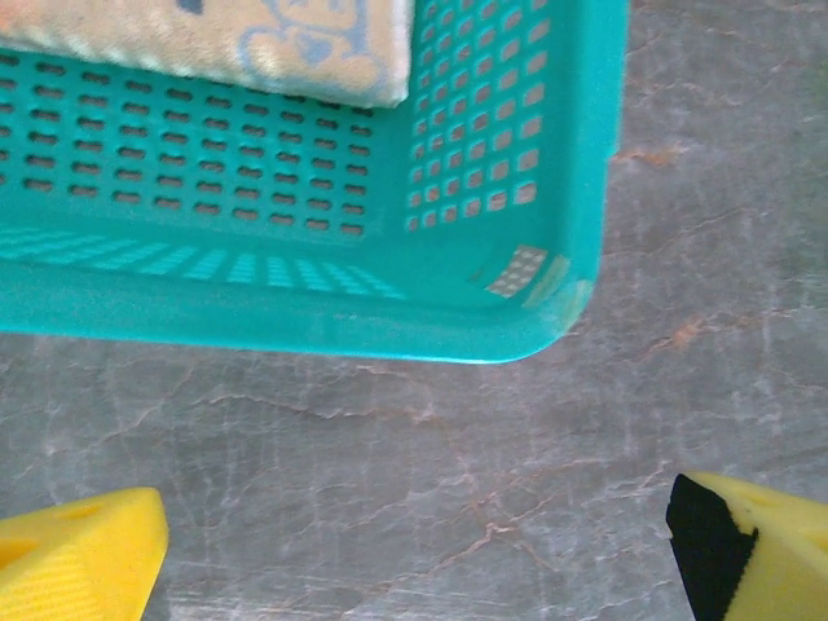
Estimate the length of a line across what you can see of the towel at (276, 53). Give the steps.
Physical span ≈ 12.9 cm
Opposite edges: (57, 53), (409, 53)
Apparent span = 409 - 57 = 352 px
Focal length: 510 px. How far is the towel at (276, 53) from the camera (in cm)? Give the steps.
Distance from the camera = focal length · physical span / apparent span = 510 · 12.9 / 352 = 18.7 cm
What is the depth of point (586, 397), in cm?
26.4
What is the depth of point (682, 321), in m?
0.28
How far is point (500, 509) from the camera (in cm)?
24.9
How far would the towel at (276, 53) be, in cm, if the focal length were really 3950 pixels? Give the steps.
Distance from the camera = focal length · physical span / apparent span = 3950 · 12.9 / 352 = 144.8 cm
